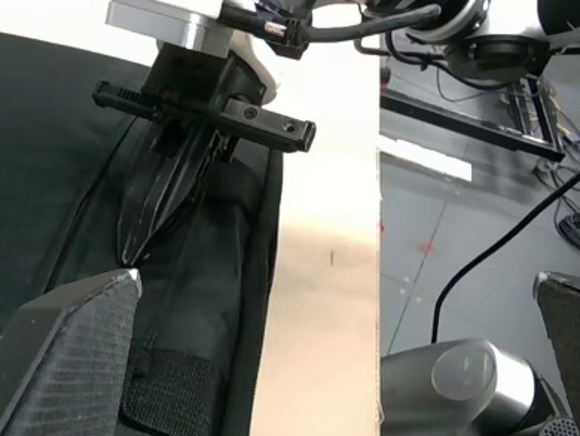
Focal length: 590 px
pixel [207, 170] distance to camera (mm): 311
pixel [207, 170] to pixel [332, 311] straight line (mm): 105
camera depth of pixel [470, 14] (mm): 349
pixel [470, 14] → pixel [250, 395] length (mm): 253
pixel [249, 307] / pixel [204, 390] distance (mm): 52
